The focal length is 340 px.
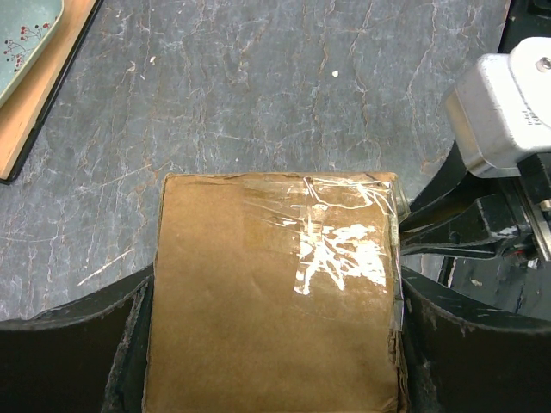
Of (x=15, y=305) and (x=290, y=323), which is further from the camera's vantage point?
(x=15, y=305)

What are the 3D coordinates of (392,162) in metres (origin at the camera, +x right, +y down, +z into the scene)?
(0.109, -0.045, 0.330)

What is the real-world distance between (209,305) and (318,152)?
10.46 inches

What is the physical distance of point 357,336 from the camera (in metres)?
0.092

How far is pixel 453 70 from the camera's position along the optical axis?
34.0 cm

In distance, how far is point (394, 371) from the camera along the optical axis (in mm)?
91

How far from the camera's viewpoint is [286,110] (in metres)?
0.350

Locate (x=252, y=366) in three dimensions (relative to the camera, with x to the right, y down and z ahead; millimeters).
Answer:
(-8, 43, 91)

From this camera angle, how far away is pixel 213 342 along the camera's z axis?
92 mm

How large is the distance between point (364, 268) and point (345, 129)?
26.7cm

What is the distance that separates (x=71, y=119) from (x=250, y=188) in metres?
0.368

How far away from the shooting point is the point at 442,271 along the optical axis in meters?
0.309

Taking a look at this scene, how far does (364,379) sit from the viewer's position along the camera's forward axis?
9.1cm

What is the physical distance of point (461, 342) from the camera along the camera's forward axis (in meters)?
0.066

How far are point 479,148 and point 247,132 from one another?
0.838 ft

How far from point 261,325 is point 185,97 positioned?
1.066ft

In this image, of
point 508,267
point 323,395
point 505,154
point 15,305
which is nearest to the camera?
point 323,395

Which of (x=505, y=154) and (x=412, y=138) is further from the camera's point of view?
(x=412, y=138)

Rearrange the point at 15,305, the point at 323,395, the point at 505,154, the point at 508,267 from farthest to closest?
the point at 15,305
the point at 508,267
the point at 505,154
the point at 323,395

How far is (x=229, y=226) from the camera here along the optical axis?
0.310ft

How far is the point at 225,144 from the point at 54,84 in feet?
0.692

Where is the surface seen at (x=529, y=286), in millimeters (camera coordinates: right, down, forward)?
(221, 70, 297)
